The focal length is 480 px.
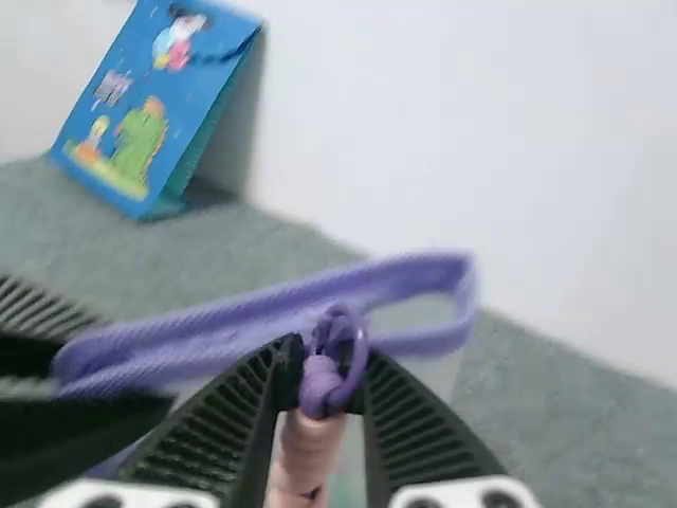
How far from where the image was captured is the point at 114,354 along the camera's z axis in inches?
5.58

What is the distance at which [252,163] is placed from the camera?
637mm

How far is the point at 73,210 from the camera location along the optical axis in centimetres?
55.0

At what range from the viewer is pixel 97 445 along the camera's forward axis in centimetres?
12.2

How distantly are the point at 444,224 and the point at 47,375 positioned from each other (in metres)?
0.449

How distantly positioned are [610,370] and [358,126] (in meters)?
0.373

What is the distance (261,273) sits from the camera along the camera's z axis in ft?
1.674

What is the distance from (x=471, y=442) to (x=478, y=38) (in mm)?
454

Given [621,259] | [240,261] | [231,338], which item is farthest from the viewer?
[240,261]

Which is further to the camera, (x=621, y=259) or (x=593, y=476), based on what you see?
(x=621, y=259)

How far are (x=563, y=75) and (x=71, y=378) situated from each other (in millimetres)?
450

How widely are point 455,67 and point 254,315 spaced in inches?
16.35

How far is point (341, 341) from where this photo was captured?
13.0 cm

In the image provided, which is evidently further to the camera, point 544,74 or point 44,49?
point 44,49

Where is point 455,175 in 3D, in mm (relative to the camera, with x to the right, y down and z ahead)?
(115, -85, 512)

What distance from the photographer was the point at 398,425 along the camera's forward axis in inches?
3.62

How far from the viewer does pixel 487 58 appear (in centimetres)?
45.9

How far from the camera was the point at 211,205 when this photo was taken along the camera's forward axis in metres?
0.627

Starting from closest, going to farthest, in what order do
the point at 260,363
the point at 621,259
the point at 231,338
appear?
the point at 260,363
the point at 231,338
the point at 621,259

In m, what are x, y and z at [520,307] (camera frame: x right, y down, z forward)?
(0.190, 0.058, 0.527)

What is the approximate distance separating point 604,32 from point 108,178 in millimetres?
544

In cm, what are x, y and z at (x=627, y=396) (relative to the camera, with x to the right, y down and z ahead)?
(26.4, 13.4, 45.3)

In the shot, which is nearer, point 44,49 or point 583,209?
point 583,209
